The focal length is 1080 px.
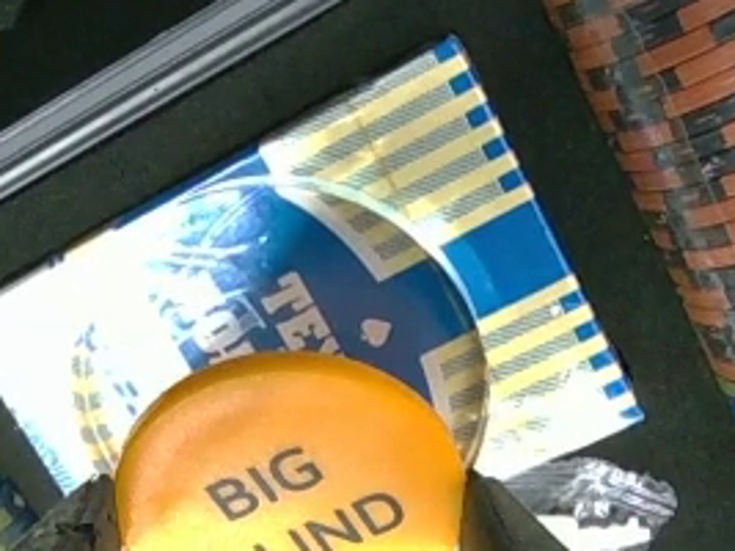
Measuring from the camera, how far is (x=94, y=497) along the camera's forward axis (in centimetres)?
13.5

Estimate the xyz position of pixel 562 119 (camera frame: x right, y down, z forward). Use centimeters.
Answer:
(2.9, -2.3, 16.4)

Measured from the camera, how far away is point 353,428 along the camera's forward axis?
0.143m

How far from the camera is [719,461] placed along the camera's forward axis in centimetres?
17.6

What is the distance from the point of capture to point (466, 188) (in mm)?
160

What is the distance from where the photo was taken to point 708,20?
0.478 feet

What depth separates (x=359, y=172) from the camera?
0.159 metres

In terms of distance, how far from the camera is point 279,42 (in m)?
0.162

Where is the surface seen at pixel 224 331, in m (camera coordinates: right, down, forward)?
(-0.022, 0.009, 0.162)

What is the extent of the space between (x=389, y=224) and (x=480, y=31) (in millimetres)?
31

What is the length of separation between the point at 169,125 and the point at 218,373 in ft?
0.149

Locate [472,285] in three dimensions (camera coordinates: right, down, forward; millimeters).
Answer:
(15, 2, 163)

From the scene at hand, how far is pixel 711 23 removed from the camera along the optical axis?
14.6 cm

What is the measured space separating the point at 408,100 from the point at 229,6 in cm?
2.9

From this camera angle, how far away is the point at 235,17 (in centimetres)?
15.9

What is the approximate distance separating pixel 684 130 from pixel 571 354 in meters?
0.036

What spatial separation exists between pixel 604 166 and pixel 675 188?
0.040 ft
